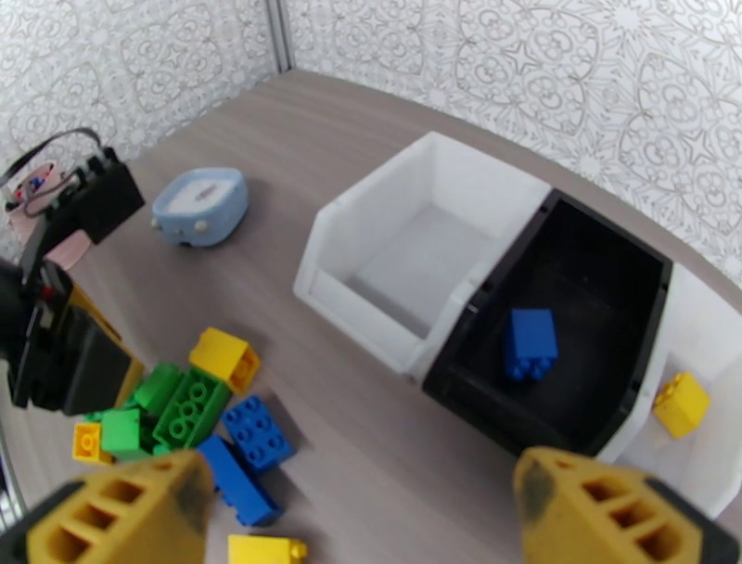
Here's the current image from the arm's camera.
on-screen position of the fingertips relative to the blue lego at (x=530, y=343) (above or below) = Below.
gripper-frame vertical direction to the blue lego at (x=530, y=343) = Down.
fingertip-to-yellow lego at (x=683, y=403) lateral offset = 24 centimetres to the right.
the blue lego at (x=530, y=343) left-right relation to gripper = Right.
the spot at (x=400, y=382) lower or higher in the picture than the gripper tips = Higher.
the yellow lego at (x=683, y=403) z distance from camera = 20 centimetres.
